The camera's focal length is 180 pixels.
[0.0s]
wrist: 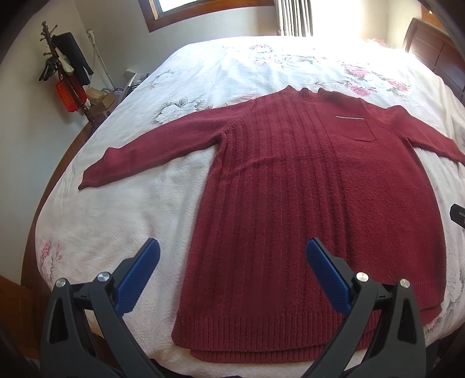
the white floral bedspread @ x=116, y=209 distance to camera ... 11.8 in
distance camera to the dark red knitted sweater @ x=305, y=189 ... 10.0 in
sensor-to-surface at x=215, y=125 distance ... 14.4 in
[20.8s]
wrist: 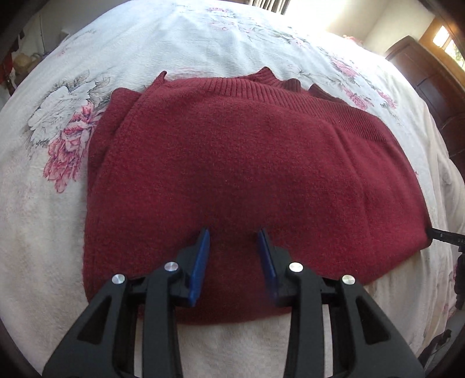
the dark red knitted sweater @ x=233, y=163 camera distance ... 5.4 in
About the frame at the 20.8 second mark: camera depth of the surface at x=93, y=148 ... 4.6 in
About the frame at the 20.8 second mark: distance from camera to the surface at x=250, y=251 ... 4.6 in
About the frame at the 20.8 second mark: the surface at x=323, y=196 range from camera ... 5.5 in
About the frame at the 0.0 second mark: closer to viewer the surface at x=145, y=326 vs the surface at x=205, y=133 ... the surface at x=145, y=326
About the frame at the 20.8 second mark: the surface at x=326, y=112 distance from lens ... 8.5 in
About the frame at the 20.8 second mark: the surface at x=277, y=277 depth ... 2.8 in
